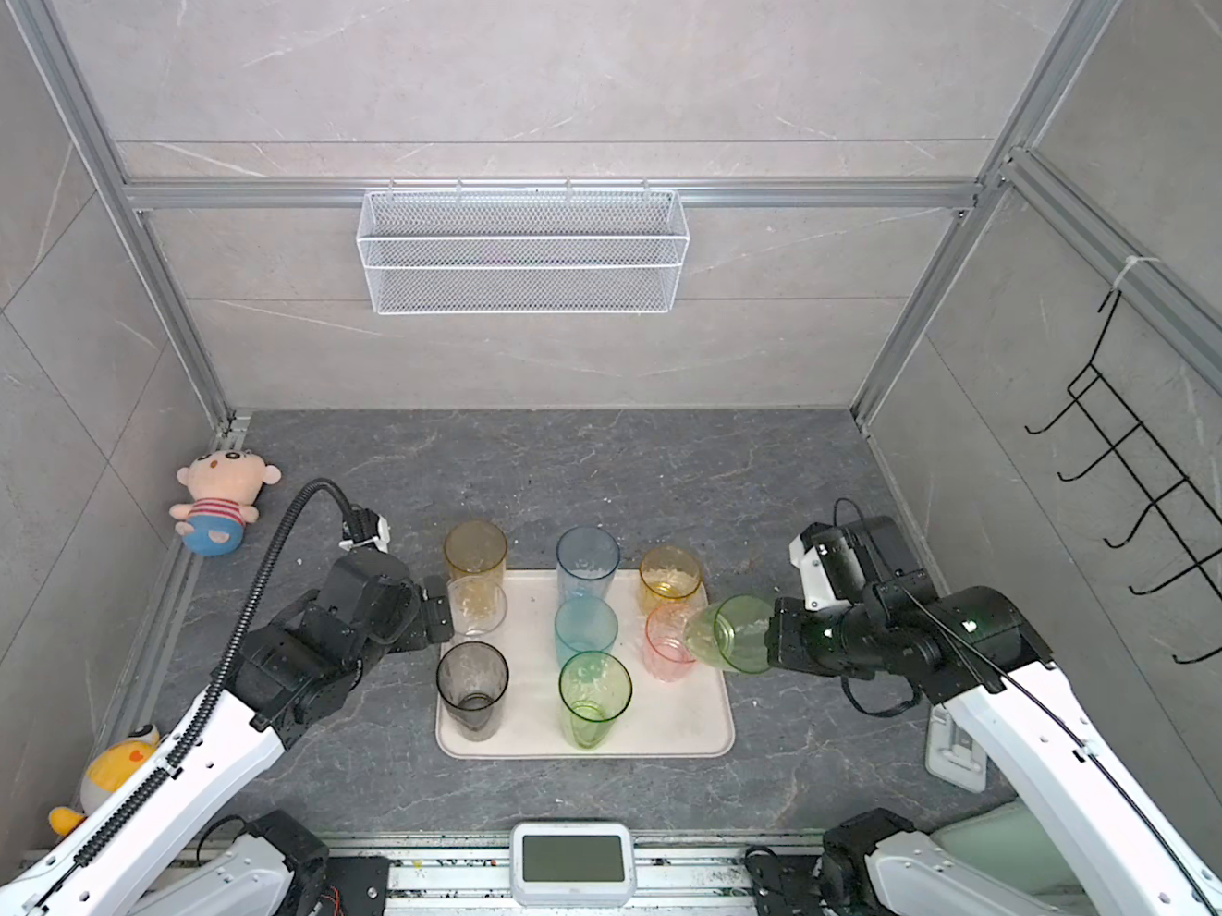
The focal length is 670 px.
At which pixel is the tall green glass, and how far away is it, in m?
(591, 691), 0.767 m
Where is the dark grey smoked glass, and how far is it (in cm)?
(470, 692), 88.7 cm
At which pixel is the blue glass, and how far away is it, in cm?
(588, 555), 86.5 cm
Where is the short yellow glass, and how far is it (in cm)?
(674, 574), 95.6 cm
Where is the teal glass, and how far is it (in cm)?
(580, 624), 96.3 cm
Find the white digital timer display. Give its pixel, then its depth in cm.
(557, 863), 73.2 cm
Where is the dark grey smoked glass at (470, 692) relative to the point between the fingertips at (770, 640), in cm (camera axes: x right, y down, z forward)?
-34.0, 10.6, 14.4
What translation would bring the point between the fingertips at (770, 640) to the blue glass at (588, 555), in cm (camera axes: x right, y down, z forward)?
-18.7, -7.7, 12.2
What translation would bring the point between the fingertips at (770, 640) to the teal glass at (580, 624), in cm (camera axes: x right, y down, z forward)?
-18.7, 3.3, 22.0
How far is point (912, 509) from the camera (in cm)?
115.3
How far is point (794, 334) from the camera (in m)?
1.149
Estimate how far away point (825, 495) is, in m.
1.124
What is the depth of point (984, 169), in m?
0.924
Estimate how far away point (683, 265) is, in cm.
90.2
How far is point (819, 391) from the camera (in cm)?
125.6
